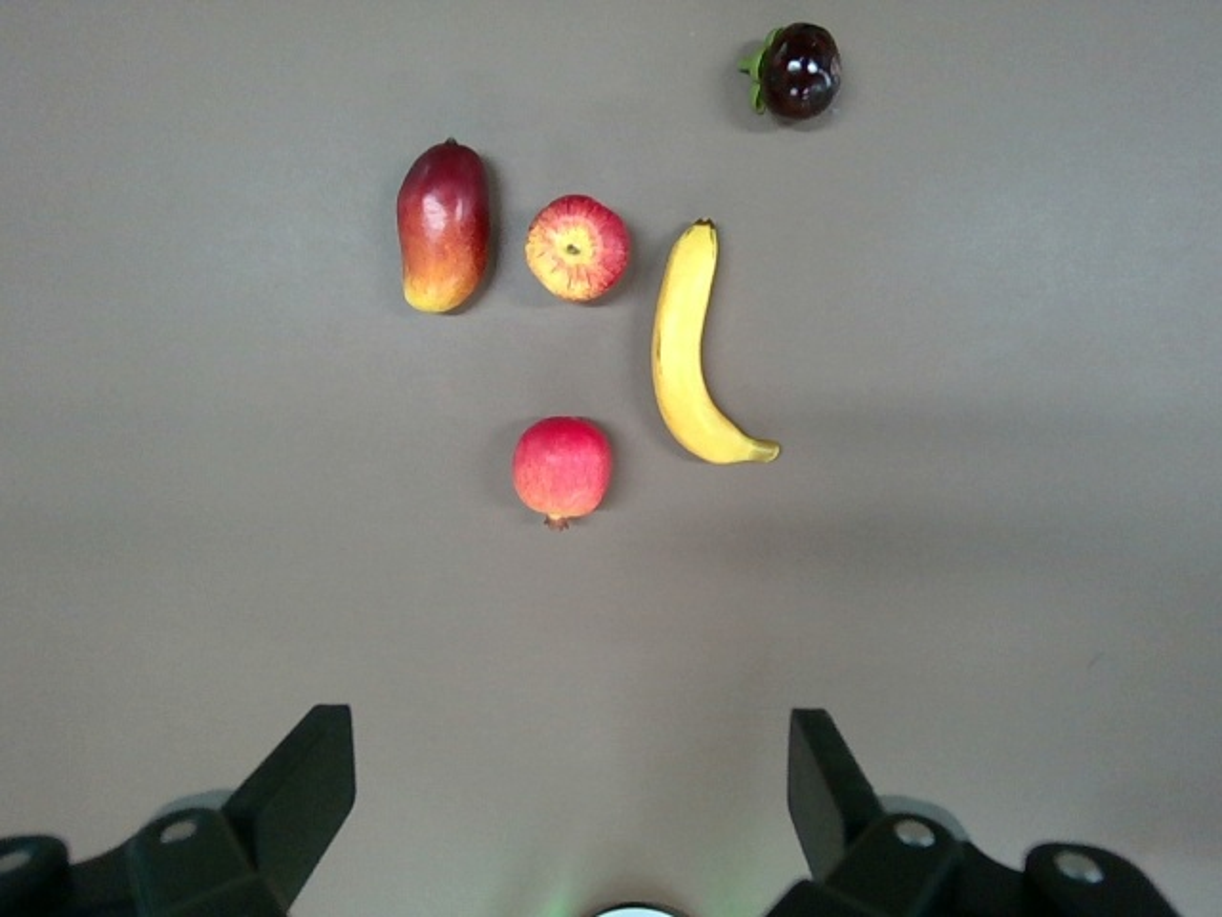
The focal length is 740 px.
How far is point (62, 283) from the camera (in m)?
0.60
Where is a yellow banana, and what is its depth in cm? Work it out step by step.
Position in the image: (684, 344)
Endpoints: (669, 256), (729, 464)
Size in pixels = √((729 − 669)² + (464 − 256)²) = 216 px
Real size ≈ 16.4 cm
Distance = focal length × real size / size in pixels = 740 × 16.4 / 216 = 56.2 cm
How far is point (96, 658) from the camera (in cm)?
66.3
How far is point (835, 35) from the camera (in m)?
0.54
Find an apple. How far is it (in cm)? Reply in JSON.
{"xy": [575, 249], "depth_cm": 51.7}
